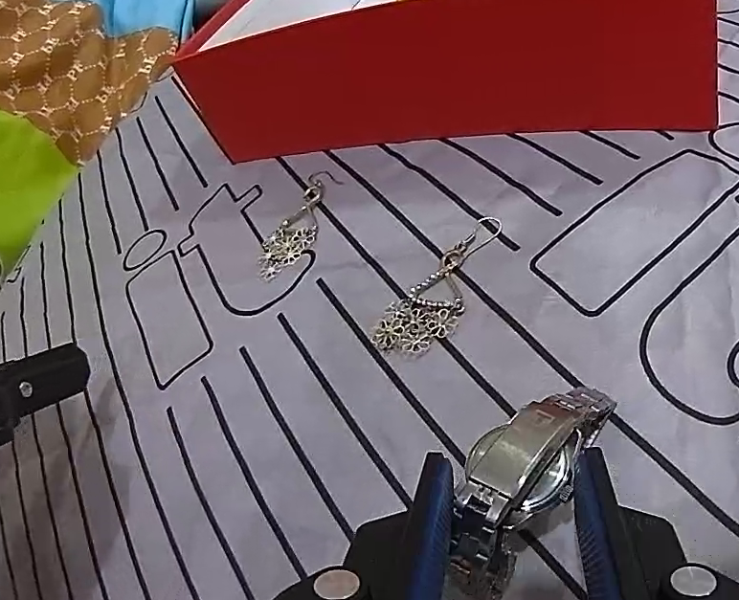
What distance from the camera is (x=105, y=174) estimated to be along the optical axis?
36.2 centimetres

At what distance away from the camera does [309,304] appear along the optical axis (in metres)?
0.211

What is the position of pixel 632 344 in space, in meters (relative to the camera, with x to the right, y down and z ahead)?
(0.072, 0.012, 0.151)

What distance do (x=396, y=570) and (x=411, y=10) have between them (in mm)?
177

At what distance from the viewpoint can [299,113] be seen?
0.829 feet

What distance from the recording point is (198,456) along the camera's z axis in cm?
19.3

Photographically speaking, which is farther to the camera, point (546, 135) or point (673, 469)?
point (546, 135)

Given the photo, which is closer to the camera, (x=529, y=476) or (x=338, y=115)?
(x=529, y=476)

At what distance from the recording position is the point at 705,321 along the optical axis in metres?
0.145

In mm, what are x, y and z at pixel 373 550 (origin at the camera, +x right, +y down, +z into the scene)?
(-1, 40, 90)

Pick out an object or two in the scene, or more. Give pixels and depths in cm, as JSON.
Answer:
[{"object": "open red box", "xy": [464, 64], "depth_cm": 20.2}, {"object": "silver metal watch", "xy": [524, 449], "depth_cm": 11.9}]

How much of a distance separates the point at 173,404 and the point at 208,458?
3.2cm

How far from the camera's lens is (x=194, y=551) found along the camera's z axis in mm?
172

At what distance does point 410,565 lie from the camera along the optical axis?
84 mm

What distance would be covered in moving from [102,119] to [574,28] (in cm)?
45.0

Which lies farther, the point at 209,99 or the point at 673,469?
the point at 209,99

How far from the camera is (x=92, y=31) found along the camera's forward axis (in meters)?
0.469

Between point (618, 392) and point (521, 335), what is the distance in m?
0.034
